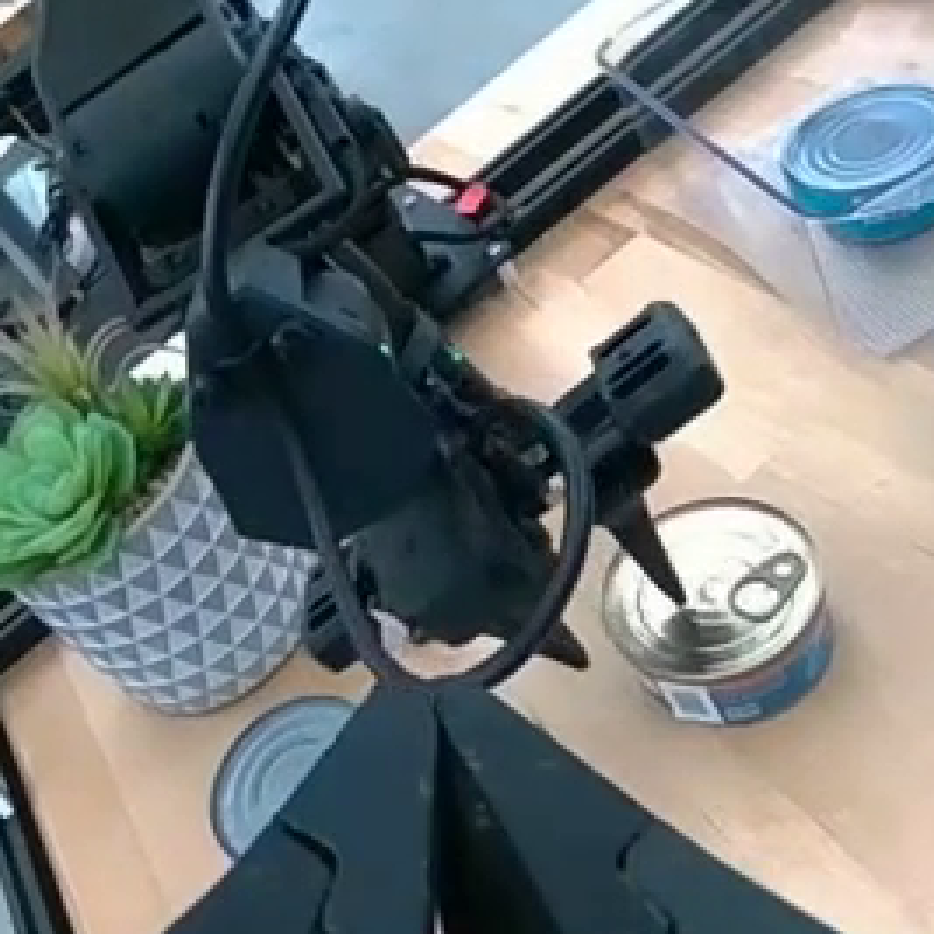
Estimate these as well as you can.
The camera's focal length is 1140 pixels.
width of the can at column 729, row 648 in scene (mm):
80
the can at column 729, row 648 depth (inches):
17
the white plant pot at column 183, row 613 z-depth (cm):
54
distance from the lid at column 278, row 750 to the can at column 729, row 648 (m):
0.20
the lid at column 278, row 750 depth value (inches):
20
